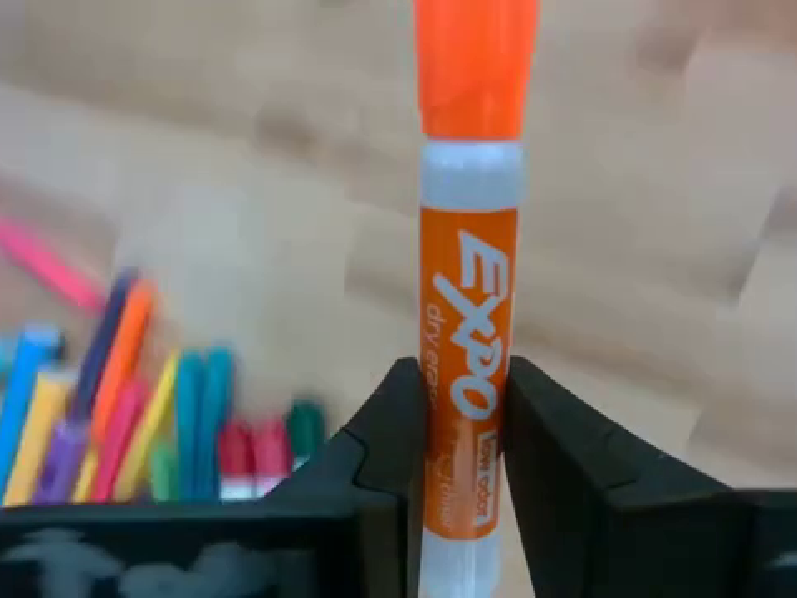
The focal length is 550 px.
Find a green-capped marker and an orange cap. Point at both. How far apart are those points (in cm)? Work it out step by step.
Green-capped marker: pixel (308, 421), depth ≈ 24.6 cm
Orange cap: pixel (474, 34), depth ≈ 7.6 cm
Difference in the image plane ≈ 11.0 cm
Depth difference = 24.6 - 7.6 = 17.0 cm
Straight-line distance = √(difference in the image plane² + depth difference²) = √(11.0² + 17.0²) = 20.2 cm
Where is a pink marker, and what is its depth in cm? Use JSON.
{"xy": [34, 256], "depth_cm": 28.7}
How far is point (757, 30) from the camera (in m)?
0.194
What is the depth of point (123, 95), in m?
0.273
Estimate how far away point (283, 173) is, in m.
0.250
